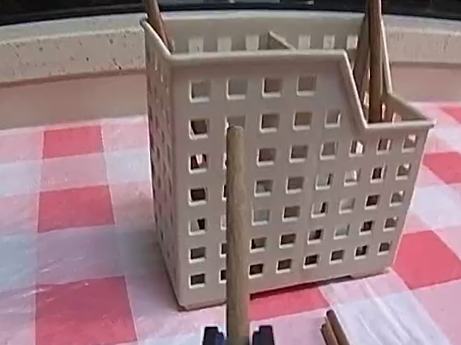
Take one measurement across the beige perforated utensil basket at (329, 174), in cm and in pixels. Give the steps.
Real span ≈ 16.0 cm
Edge pixels: (279, 16), (303, 283)
Span in pixels = √((303 - 279)² + (283 - 16)²) = 268 px
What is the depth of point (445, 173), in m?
0.463
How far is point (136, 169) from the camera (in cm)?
43.7
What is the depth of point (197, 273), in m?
0.285
